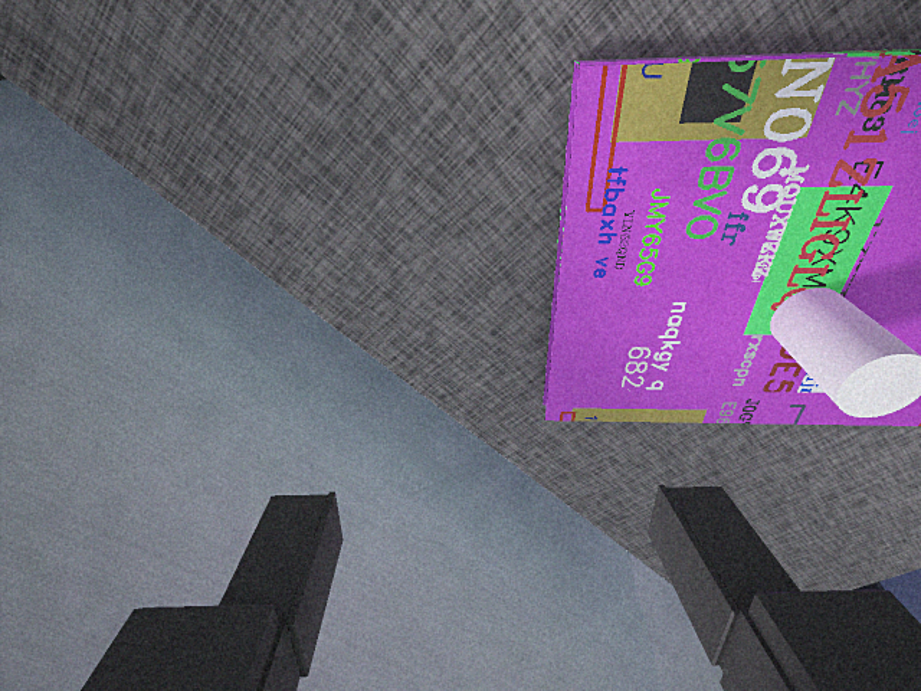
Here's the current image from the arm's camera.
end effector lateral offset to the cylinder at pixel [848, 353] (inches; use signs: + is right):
5.4
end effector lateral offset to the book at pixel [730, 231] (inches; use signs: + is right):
4.1
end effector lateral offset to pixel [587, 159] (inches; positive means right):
1.7
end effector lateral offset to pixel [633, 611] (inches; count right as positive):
6.7
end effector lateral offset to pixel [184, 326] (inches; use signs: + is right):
-6.7
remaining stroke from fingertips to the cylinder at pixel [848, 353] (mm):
67
